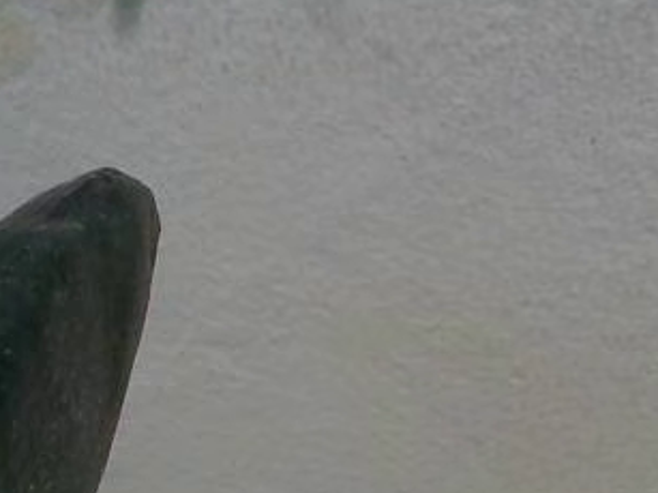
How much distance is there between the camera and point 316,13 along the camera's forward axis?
196 millimetres

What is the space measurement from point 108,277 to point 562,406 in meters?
0.184

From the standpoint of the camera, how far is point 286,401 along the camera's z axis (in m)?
0.271

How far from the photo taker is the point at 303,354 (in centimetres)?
25.8

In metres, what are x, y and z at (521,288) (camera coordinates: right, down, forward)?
(0.050, 0.011, 0.224)

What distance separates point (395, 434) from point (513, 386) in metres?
0.042

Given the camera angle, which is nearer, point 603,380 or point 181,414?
point 603,380

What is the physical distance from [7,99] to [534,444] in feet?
0.574

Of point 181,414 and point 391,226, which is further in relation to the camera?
point 181,414

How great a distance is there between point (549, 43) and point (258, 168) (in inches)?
3.19

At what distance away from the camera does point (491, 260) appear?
0.222 m

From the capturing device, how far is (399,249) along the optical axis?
22.7cm

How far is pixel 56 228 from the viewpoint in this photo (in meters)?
0.079

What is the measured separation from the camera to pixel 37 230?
79 mm

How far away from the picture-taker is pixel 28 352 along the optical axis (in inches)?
2.69

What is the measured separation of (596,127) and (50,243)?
0.480ft

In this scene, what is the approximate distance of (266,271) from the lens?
0.800 ft

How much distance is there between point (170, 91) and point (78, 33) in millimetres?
27

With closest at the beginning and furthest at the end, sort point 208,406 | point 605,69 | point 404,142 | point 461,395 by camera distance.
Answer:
point 605,69 → point 404,142 → point 461,395 → point 208,406

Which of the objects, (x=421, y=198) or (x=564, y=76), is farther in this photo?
(x=421, y=198)

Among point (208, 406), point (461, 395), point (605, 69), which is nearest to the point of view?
point (605, 69)

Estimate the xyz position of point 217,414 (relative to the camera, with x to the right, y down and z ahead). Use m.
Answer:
(-0.035, 0.053, 0.283)

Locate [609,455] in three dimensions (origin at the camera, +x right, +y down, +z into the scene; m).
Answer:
(0.080, 0.059, 0.247)
